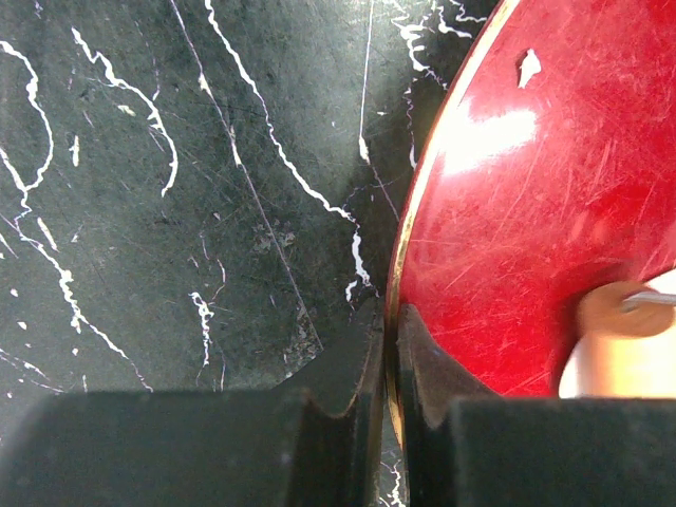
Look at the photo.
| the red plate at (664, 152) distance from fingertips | 4.0 inches |
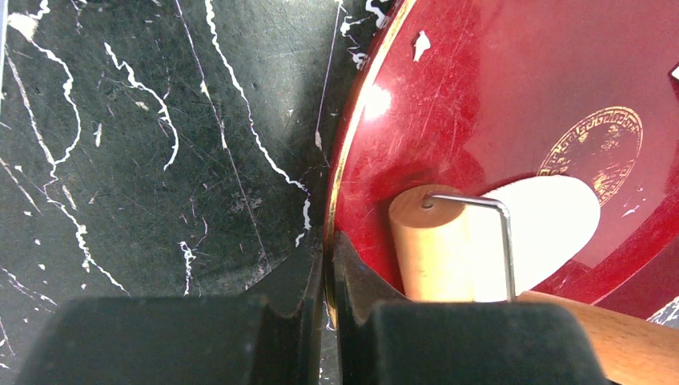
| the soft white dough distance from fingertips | 4.7 inches |
